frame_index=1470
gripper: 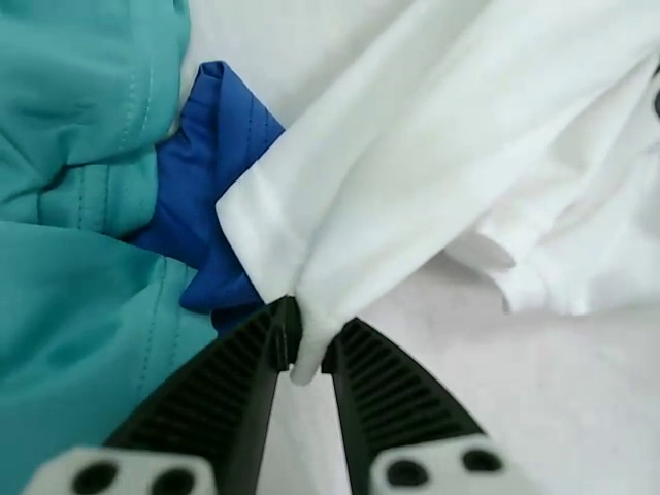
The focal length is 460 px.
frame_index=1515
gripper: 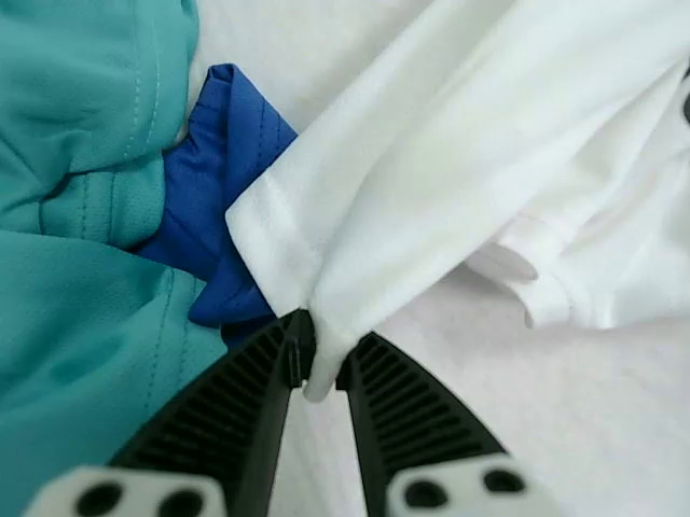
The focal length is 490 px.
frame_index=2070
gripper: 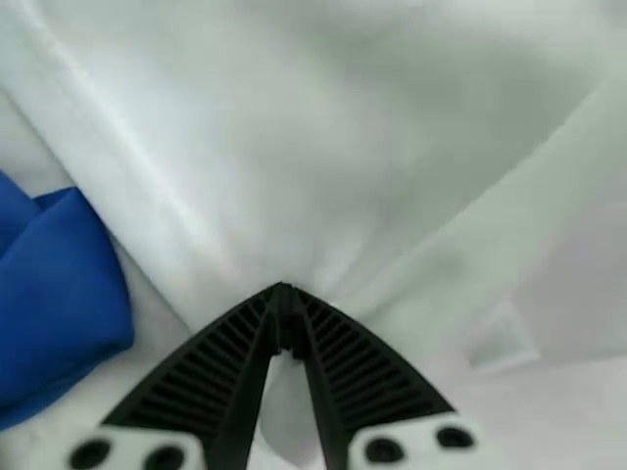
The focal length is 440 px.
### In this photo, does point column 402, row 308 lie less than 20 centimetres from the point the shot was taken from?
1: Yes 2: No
1: Yes

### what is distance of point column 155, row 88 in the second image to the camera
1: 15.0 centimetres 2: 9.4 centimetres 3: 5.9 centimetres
1: 15.0 centimetres

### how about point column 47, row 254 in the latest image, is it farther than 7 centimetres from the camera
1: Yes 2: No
1: Yes

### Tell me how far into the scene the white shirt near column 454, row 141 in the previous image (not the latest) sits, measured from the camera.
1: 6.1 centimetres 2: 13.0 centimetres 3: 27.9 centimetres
2: 13.0 centimetres

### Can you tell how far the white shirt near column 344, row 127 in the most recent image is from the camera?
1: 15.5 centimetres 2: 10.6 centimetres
2: 10.6 centimetres

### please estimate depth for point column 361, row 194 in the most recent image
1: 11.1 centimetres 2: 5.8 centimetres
1: 11.1 centimetres

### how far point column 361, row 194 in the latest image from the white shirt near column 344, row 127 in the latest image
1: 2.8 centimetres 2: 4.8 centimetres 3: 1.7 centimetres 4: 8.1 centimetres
3: 1.7 centimetres

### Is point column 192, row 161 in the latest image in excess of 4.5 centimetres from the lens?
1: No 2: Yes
2: Yes

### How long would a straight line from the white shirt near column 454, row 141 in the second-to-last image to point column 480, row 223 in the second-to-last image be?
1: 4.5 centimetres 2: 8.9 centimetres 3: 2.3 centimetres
3: 2.3 centimetres

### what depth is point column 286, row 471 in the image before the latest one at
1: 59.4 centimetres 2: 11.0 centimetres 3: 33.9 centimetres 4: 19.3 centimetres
4: 19.3 centimetres

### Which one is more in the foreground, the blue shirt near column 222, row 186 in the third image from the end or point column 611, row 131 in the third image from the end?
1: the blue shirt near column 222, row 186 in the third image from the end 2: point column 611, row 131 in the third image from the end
2: point column 611, row 131 in the third image from the end

